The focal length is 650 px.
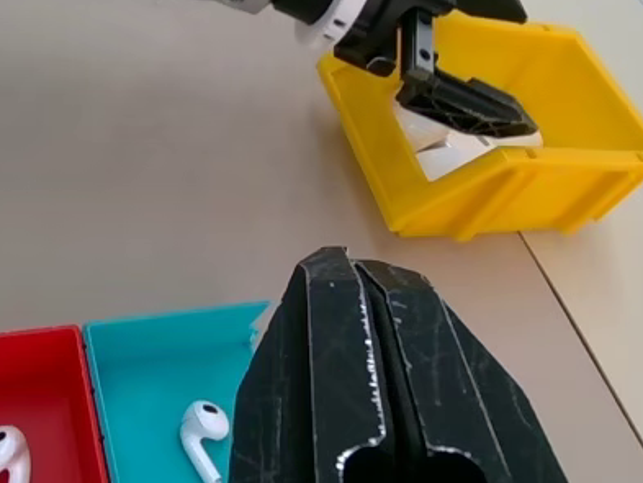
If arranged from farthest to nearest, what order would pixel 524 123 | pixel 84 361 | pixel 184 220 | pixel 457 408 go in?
pixel 524 123, pixel 184 220, pixel 84 361, pixel 457 408

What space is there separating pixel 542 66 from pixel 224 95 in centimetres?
22.9

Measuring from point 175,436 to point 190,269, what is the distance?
0.081 meters

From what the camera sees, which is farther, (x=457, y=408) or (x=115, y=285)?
(x=115, y=285)

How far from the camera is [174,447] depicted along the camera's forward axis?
25.0 centimetres

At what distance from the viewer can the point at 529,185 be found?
0.374 meters

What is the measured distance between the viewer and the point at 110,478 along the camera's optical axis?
0.220 metres

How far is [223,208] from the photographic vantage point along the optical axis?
333 mm

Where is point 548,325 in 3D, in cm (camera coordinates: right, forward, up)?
(13.7, 39.2, -5.0)

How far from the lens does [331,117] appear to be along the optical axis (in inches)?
16.67

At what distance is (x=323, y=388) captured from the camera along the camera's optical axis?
0.063 m

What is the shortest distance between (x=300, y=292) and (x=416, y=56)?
0.246m

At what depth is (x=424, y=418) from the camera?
62 mm

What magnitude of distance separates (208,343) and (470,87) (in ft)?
0.648

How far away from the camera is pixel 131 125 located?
341 millimetres

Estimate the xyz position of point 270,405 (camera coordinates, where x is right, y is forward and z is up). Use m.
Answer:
(-0.005, 0.064, -0.016)

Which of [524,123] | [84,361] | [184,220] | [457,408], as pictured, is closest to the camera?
[457,408]

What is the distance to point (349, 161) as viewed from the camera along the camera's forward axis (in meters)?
0.402

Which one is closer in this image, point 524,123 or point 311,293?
point 311,293

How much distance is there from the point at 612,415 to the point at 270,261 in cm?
21.5

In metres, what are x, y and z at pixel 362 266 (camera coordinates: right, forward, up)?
(0.005, 0.085, -0.003)

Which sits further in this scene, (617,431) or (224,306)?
(617,431)

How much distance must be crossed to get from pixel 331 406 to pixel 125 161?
0.943 ft
